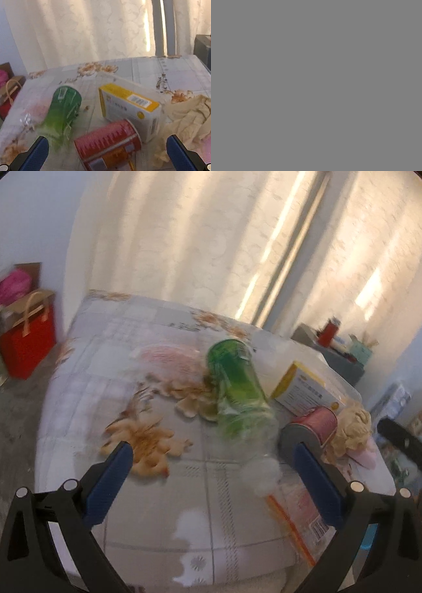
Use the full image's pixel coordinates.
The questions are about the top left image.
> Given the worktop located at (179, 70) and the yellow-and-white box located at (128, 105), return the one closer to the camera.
yellow-and-white box
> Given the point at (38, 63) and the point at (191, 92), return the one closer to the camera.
point at (191, 92)
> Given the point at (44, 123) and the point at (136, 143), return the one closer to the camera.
point at (136, 143)
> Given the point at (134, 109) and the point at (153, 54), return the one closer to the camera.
point at (134, 109)
